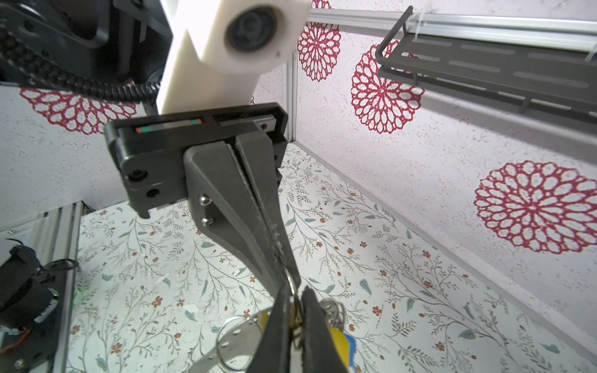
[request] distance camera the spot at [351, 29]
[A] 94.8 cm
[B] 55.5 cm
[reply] [B] 55.5 cm
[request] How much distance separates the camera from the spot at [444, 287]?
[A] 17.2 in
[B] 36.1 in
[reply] [A] 17.2 in
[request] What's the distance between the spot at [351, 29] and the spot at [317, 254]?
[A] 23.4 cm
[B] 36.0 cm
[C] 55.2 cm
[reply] [C] 55.2 cm
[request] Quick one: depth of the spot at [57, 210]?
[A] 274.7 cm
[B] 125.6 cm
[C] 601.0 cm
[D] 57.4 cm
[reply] [D] 57.4 cm
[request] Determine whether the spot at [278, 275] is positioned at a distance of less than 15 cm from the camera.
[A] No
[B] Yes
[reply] [B] Yes
